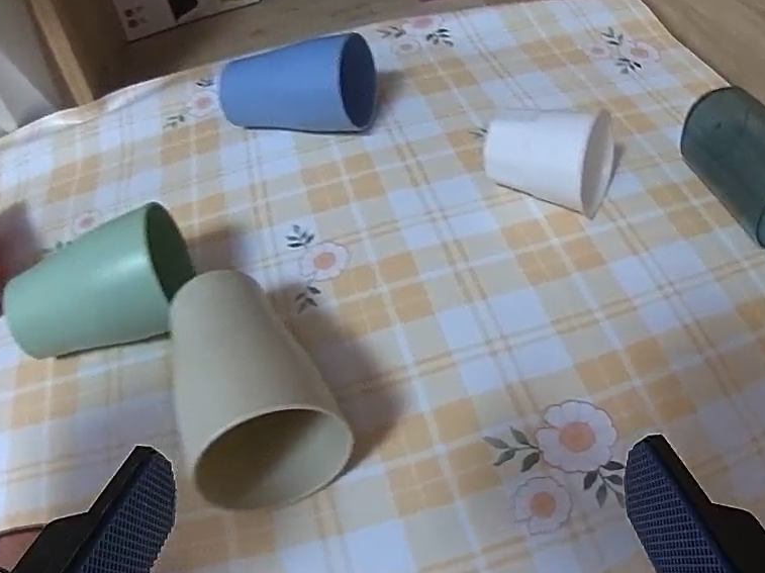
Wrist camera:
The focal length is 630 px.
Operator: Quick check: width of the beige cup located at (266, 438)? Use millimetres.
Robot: It measures about 63 millimetres.
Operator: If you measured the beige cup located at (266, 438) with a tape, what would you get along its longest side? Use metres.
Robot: Roughly 0.118 metres.
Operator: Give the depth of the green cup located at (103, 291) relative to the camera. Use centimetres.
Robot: The depth is 30.5 centimetres.
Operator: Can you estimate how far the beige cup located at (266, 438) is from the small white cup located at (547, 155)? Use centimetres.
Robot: My estimate is 21.7 centimetres.
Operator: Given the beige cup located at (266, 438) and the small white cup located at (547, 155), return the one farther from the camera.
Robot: Farther: the small white cup
